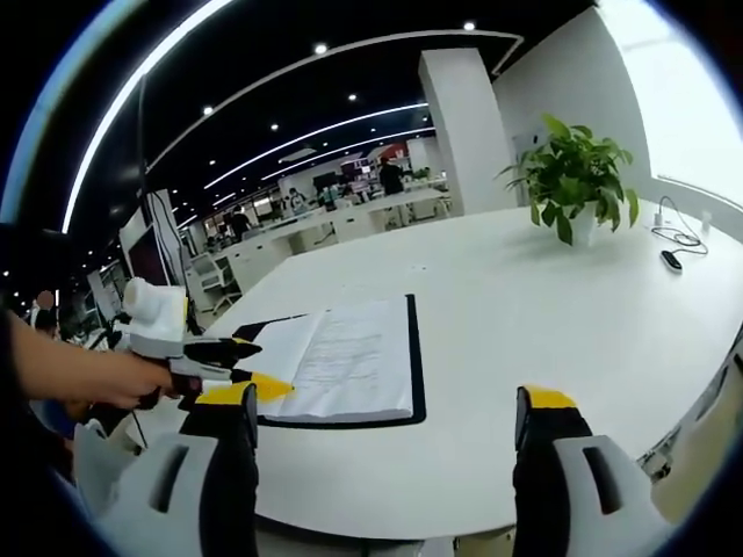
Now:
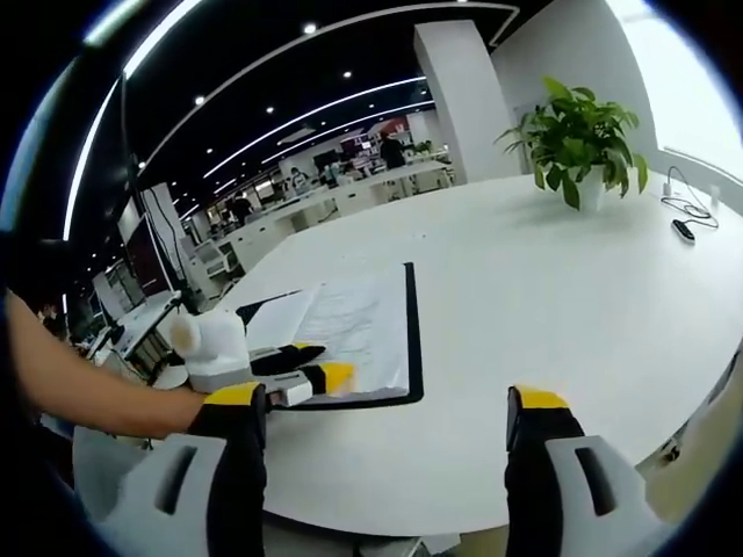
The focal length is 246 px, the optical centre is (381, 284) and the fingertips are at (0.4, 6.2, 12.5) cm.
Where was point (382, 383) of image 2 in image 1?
[388, 405]
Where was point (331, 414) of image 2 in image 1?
[339, 433]
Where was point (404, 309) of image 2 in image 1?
[406, 338]
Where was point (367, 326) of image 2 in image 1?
[373, 356]
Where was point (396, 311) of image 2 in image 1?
[399, 339]
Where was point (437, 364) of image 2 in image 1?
[440, 388]
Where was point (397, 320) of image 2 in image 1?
[400, 348]
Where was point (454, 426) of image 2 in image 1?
[455, 443]
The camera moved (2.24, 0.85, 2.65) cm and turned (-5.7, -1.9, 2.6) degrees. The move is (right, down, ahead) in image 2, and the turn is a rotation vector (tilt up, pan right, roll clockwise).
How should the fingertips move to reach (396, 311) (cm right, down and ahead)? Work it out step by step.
In image 1: (399, 339)
Lens distortion: small
Without the rotation = (399, 339) rotated by (5.7, 1.9, -2.6) degrees = (409, 313)
Shift in x = 409 - 396 = 13 px
Pixels from centre = 409 - 381 = 28 px
Depth = (focal length · move right - pixels from centre · move ahead) / shift = (246 · 2.24 - 28 · 2.65) / 13 = (551.04 - 74.2) / 13 = 476.84 / 13 = 36.7 cm
Right of the camera = (x - centre x) · depth / focal length = (396 - 381) · 36.7 / 246 = 2.2 cm
Down from the camera = (y - centre y) · depth / focal length = (311 - 284) · 36.7 / 246 = 4.0 cm
From the fingertips = (right, down, depth) - fingertips = (2.2, 4.0, 36.7) - (0.4, 6.2, 12.5) = (1.8, -2.2, 24.2) cm
Between the fingers? no
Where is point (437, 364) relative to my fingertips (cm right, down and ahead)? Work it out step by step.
In image 1: (440, 388)
Lens distortion: too large to triangulate
Depth ≈ 26.3 cm
Right of the camera ≈ 6.2 cm
Down from the camera ≈ 9.1 cm
From the fingertips = (right, down, depth) - fingertips = (6.2, 9.1, 26.3) - (0.4, 6.2, 12.5) = (5.8, 2.9, 13.8) cm
Between the fingers? no
